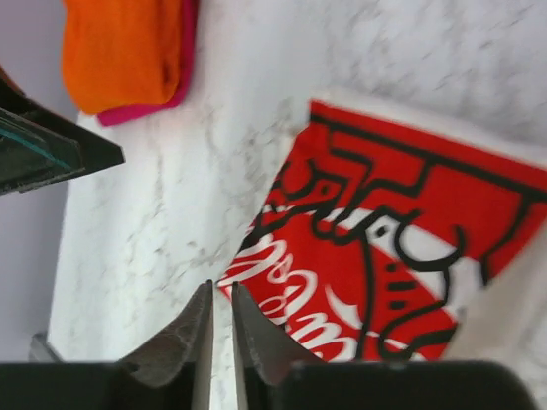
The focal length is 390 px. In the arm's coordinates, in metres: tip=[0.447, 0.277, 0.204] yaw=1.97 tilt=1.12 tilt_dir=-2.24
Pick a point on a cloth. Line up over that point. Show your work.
Cloth: pixel (122, 44)
Spot straight below the gripper: (375, 277)
Offset right in the image ≈ -0.274 m
Offset up in the image ≈ 0.253 m
Image right, in the arm's axes = (cos(yaw), sin(yaw)) = (cos(1.97), sin(1.97)) = (-0.389, 0.921)
Image up, in the arm's axes = (-sin(yaw), cos(yaw)) = (-0.921, -0.389)
Move = offset right * image right + offset up * image up = -0.274 * (-0.389, 0.921) + 0.253 * (-0.921, -0.389) = (-0.126, -0.351) m
New position = tip + move = (0.447, 0.277) + (-0.126, -0.351) = (0.321, -0.074) m
Length of the move = sqrt((-0.126)^2 + (-0.351)^2) = 0.373 m
Lined up before the move (within 0.02 m)? 0.373 >= 0.02, so no
